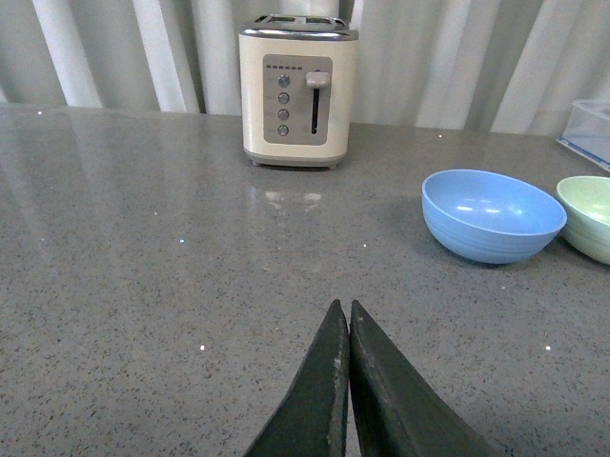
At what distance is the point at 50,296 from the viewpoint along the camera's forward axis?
314mm

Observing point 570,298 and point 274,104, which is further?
point 274,104

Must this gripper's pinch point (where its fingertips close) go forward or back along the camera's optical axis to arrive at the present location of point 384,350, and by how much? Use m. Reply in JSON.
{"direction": "back", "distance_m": 0.023}

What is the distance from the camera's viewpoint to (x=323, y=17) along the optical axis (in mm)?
614

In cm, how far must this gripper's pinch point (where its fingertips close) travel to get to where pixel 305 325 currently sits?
20.7

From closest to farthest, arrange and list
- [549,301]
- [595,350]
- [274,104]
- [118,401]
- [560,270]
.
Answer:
1. [118,401]
2. [595,350]
3. [549,301]
4. [560,270]
5. [274,104]

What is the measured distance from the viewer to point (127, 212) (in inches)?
17.08

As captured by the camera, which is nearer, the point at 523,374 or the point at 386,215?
the point at 523,374

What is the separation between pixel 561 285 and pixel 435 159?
12.35 inches

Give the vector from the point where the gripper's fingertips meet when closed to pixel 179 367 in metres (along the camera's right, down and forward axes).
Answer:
(-0.096, 0.071, 0.161)

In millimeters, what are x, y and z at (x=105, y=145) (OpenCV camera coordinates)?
(-322, -144, 609)

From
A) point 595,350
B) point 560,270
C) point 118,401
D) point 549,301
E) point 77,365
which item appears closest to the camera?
point 118,401

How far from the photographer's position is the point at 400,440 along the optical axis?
60 mm

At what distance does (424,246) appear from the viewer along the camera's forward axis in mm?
403

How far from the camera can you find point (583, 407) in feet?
0.819

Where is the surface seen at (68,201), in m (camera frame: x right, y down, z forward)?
(-0.283, -0.039, 0.451)

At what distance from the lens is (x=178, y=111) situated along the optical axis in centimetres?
77.1

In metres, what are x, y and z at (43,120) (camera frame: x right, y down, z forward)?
(-0.486, -0.211, 0.700)

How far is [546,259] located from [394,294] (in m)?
0.183

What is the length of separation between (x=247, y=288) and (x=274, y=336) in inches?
2.39

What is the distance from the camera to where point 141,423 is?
0.747 feet

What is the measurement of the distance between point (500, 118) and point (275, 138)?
495 mm

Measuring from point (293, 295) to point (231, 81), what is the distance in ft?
1.792

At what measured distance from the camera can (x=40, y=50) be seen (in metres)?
0.720

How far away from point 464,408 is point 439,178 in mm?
254

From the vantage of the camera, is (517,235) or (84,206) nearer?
(517,235)

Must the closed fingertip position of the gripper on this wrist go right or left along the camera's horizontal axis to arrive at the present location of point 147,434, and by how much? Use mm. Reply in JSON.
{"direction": "left", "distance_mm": 102}
